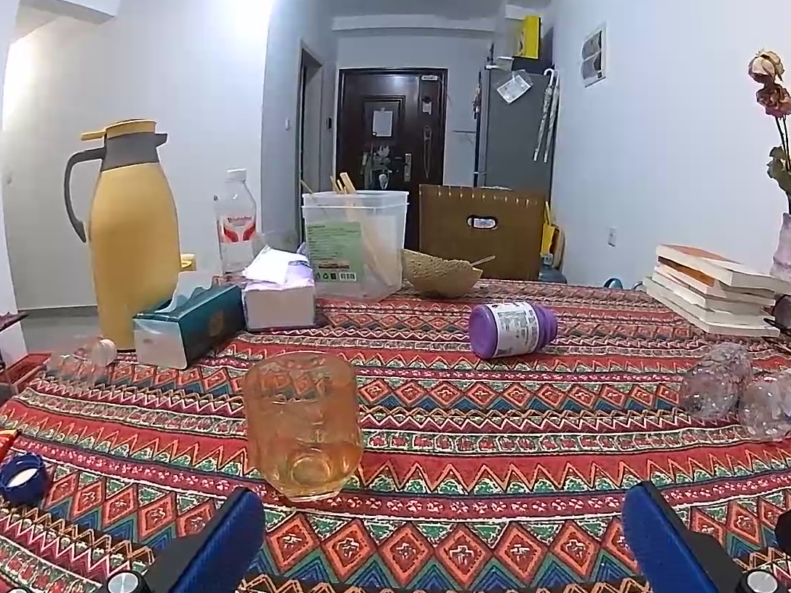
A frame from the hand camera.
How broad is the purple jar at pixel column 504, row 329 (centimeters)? Around 6.0cm across.
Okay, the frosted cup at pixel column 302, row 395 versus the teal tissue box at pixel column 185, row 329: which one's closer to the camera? I'd say the frosted cup.
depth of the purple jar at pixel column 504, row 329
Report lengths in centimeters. About 49.7cm from the camera.
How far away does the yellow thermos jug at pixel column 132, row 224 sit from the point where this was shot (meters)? That's 0.451m.
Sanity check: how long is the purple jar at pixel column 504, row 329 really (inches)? Probably 4.2in.
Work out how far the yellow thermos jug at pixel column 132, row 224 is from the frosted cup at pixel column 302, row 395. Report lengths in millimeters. About 398mm apart.
